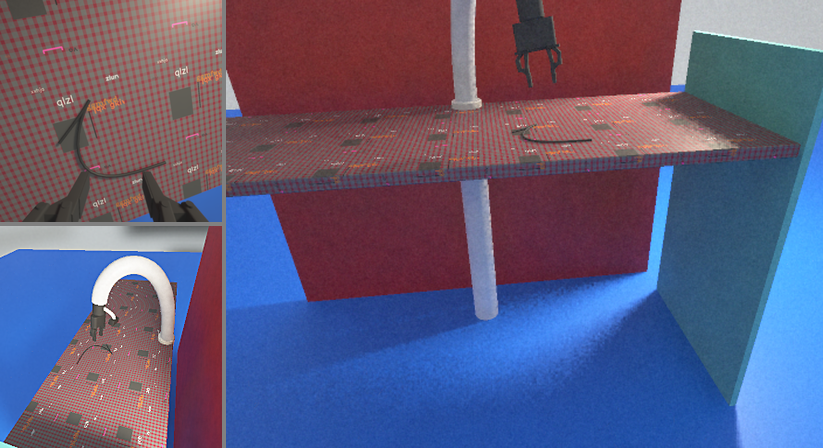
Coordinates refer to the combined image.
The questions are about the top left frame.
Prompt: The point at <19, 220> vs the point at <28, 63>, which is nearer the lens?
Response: the point at <28, 63>

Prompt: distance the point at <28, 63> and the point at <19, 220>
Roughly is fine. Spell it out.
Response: twenty-six centimetres

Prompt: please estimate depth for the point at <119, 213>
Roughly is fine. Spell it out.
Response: twenty-seven centimetres

